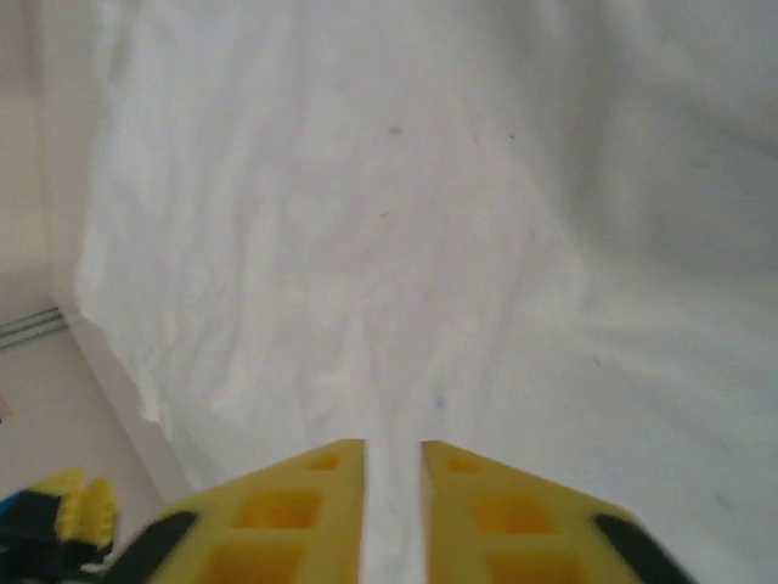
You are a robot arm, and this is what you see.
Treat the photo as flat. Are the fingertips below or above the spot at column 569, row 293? below
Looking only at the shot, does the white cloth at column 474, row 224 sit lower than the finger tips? no
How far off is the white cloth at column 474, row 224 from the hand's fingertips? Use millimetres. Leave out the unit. 95
